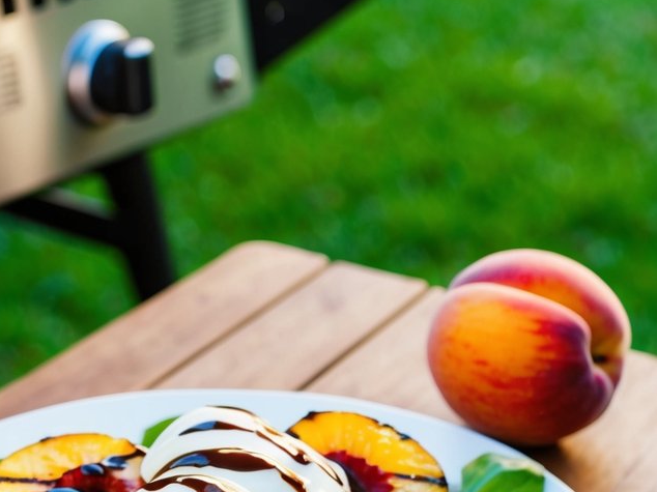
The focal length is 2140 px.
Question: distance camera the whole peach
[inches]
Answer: About 33.2 inches.

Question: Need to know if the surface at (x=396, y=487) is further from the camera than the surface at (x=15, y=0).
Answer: Nope.

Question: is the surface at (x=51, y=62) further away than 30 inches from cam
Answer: Yep.

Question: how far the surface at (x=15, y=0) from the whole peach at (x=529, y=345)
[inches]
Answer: About 12.6 inches.

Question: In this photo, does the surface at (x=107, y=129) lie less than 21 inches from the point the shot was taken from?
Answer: Nope.

